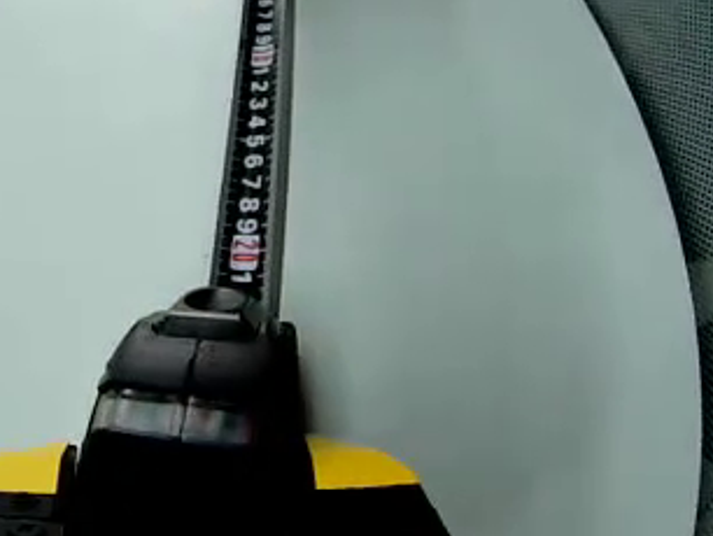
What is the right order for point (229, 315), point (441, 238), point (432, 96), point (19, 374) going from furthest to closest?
1. point (432, 96)
2. point (441, 238)
3. point (19, 374)
4. point (229, 315)

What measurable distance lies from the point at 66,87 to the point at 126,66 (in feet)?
0.112

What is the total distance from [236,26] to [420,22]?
4.05 inches

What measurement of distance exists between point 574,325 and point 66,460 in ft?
0.622

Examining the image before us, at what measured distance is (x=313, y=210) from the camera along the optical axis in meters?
0.200

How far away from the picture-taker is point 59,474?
82 millimetres

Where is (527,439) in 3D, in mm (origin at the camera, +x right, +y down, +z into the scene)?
(70, 66, 178)

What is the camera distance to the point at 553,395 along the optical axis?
18.6 cm

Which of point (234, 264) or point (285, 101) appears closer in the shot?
point (234, 264)

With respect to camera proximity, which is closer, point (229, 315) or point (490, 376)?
point (229, 315)

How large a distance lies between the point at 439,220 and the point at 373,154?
0.133 ft

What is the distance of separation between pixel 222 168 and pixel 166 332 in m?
0.117

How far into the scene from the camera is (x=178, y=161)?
0.200m

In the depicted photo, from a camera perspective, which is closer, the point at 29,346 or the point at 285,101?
the point at 29,346

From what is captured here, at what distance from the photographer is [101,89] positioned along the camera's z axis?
0.687ft

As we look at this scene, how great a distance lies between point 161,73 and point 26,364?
153 millimetres

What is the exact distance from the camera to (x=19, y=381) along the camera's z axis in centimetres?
15.6

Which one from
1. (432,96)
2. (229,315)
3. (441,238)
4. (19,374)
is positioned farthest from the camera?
(432,96)

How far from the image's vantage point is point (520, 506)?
0.554 ft

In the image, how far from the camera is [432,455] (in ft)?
0.563

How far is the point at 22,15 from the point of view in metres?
0.225

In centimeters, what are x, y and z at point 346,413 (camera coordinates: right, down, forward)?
(-0.2, 5.2, 17.3)

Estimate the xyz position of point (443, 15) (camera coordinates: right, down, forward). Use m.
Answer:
(0.058, -0.140, 0.257)
